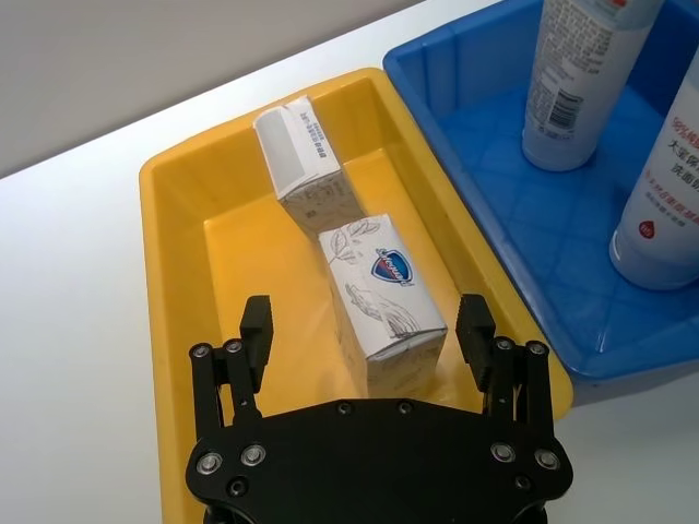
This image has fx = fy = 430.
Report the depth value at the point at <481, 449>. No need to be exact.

11 centimetres.

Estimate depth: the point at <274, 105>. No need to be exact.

28 centimetres.

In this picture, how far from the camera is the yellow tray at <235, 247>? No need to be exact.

33 centimetres.

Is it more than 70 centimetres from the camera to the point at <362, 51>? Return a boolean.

False

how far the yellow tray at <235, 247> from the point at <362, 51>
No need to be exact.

23 centimetres.

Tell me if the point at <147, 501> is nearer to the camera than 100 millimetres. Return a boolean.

False

